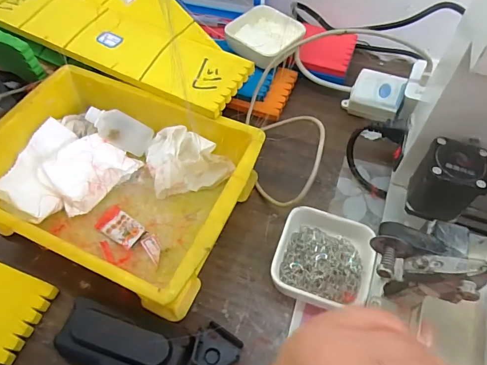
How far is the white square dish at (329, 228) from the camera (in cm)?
34.7
